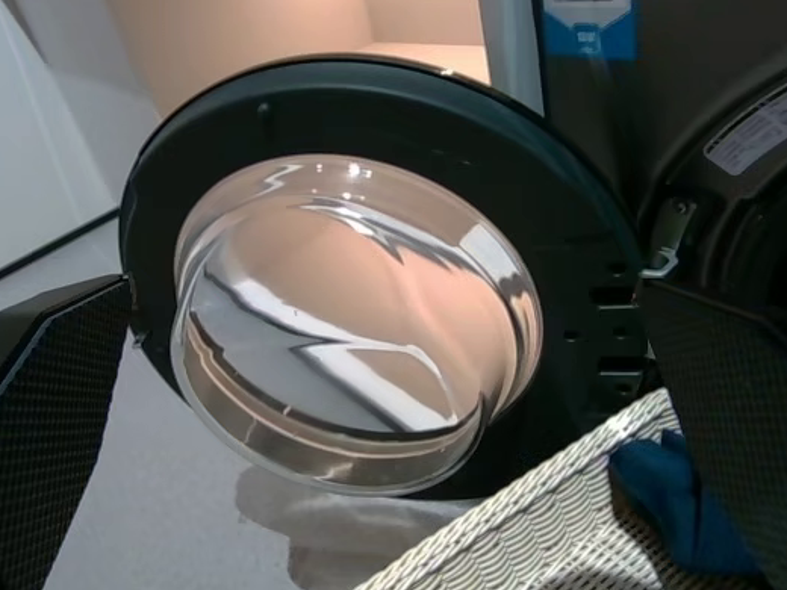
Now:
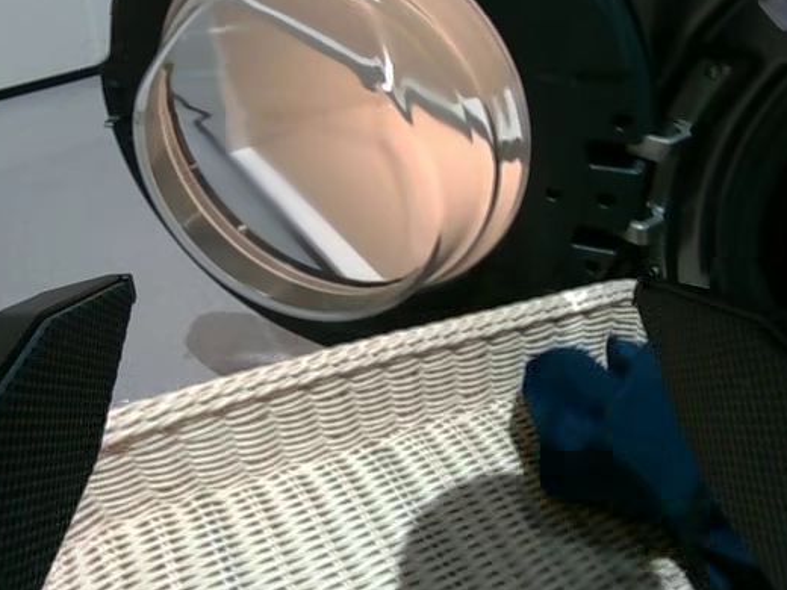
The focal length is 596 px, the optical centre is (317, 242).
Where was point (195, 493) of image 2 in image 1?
out of view
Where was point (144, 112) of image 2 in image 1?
[179, 344]
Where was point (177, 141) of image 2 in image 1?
[213, 358]
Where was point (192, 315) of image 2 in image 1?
[235, 473]
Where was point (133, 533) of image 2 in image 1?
out of view
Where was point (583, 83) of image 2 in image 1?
[574, 245]
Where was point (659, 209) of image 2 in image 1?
hidden
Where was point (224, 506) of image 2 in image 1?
out of view
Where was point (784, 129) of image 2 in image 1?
[761, 250]
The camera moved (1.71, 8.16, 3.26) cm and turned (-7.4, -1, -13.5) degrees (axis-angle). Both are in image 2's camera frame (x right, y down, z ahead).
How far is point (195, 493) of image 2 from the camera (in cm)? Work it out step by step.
Same point in image 1: out of view, so can't triangulate
Estimated depth ≈ 28.0 cm
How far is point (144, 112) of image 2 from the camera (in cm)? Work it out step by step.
Same point in image 1: (179, 344)
Lens distortion: small
Without the rotation = (179, 344) rotated by (7.4, 1, 13.5) degrees = (180, 233)
Disparity in y = 233 - 112 = 121 px
Pixels from centre = 233 - 242 = -9 px
Depth = (focal length × move down - pixels from centre × move ahead) / disparity = (596 × 8.16 - (-9) × 3.26) / 121 = (4863.36 - (-29.34)) / 121 = 4892.7 / 121 = 40.4 cm
